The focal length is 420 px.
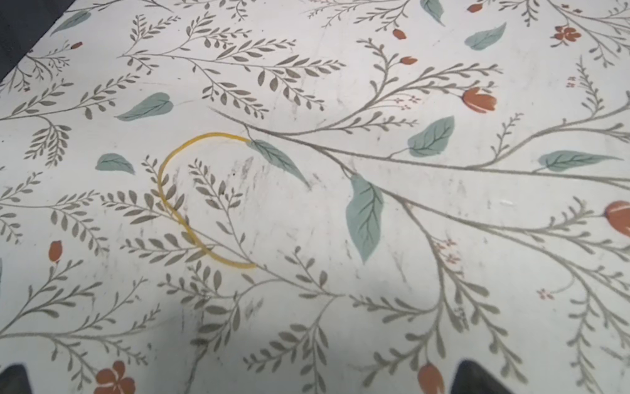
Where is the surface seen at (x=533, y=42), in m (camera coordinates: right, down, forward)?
(0.118, -0.081, 0.251)

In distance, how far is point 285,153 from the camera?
8.09 inches

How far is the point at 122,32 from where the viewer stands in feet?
0.86

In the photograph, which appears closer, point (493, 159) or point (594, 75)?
point (493, 159)

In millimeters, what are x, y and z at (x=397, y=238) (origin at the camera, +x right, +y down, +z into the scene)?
(31, 14, 183)

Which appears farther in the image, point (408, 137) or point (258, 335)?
point (408, 137)

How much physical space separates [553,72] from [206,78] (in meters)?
0.18

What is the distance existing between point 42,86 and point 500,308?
25.9 cm

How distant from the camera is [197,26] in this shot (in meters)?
0.26

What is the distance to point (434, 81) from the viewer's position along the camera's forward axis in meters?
0.23

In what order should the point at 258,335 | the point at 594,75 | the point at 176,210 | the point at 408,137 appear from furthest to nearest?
the point at 594,75, the point at 408,137, the point at 176,210, the point at 258,335

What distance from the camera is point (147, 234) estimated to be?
0.18 meters

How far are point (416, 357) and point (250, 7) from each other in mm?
221

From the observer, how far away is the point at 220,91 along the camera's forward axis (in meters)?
0.23

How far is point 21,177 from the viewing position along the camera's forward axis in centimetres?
19.4

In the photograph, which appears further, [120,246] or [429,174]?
[429,174]

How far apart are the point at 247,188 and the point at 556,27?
0.20 metres

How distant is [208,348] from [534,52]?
0.719 feet

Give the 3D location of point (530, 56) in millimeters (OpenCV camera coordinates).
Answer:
(113, -72, 244)

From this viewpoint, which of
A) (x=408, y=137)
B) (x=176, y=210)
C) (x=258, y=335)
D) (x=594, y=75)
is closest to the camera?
(x=258, y=335)

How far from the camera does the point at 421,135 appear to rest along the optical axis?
21.3cm

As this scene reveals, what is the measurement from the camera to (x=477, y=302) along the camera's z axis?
170 millimetres

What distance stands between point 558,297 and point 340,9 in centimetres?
18.9
